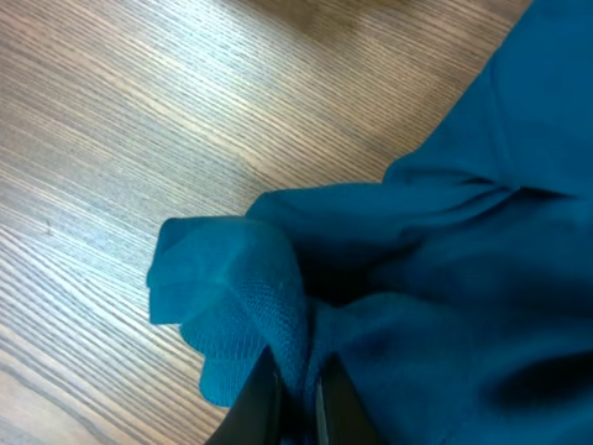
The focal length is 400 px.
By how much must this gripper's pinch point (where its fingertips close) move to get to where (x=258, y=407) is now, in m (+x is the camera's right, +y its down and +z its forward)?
(-0.007, -0.004, -0.030)

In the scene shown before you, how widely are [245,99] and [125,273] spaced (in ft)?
0.465

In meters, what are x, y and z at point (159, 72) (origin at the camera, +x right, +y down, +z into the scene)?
(-0.081, -0.090, 0.240)

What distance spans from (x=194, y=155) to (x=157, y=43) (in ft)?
0.222

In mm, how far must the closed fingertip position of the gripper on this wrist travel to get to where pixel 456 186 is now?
159

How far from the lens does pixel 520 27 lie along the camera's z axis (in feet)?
0.664

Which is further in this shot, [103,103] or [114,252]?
[114,252]

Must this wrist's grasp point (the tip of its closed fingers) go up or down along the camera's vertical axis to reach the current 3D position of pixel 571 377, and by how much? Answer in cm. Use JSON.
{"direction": "down", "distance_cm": 5.2}

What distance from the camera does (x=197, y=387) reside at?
28.4 centimetres

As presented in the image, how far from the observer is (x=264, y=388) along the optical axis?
0.071 meters

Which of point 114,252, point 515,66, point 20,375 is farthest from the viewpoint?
point 20,375

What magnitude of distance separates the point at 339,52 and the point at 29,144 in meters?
0.207

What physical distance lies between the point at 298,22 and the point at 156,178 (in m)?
0.126

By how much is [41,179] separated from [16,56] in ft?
0.254

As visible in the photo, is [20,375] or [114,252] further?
[20,375]

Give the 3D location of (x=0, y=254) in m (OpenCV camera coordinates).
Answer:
(-0.209, 0.022, 0.284)

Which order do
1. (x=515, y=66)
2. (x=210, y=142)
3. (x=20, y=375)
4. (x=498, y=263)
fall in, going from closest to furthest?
(x=515, y=66) → (x=498, y=263) → (x=210, y=142) → (x=20, y=375)

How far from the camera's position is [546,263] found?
0.222 meters

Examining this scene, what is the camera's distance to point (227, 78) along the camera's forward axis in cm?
23.5

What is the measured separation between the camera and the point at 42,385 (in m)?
0.304

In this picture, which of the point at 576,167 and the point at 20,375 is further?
the point at 20,375

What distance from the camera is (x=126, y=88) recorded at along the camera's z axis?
0.245 m

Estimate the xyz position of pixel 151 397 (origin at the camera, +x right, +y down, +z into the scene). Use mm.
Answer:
(-105, 127, 291)

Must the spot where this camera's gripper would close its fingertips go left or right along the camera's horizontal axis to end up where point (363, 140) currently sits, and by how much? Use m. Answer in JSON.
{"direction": "right", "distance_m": 0.038}

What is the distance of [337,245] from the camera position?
0.718 ft

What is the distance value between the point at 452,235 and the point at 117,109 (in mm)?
214

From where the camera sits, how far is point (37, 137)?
0.855 ft
